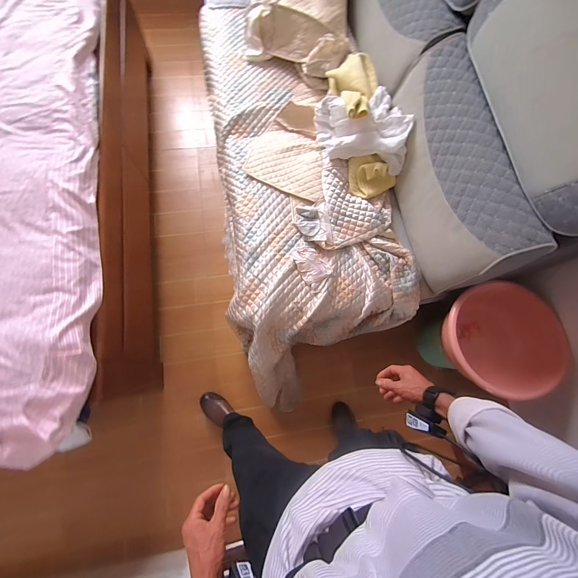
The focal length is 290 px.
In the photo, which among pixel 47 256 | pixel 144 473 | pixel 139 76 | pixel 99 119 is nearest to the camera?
pixel 47 256

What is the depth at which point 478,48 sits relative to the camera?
0.79 metres

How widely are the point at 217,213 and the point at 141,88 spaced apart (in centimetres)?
68.1

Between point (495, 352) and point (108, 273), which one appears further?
point (495, 352)

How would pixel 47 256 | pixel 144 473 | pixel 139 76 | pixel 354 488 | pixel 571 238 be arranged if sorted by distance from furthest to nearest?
pixel 139 76 → pixel 144 473 → pixel 47 256 → pixel 571 238 → pixel 354 488

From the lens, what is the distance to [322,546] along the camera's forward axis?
35.1cm

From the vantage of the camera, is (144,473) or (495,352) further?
(144,473)

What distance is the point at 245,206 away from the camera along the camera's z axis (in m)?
1.04

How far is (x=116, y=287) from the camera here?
914mm

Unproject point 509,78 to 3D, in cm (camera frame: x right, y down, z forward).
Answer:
(55.4, -53.1, 72.8)

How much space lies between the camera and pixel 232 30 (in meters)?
1.19

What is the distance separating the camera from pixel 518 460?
30.4cm

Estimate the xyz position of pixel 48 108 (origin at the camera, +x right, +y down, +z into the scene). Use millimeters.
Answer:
(-731, -550, 879)

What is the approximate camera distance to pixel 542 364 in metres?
0.94

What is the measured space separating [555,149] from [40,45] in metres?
1.52

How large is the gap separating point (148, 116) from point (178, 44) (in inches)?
19.05

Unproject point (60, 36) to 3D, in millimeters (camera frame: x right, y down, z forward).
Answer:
(-736, -815, 933)

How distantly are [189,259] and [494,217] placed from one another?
117.1cm

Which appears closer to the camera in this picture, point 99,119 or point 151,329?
point 99,119

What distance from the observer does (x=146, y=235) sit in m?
1.21

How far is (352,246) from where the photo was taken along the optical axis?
3.349 ft

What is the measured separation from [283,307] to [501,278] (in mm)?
709

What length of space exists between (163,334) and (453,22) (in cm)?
146.9
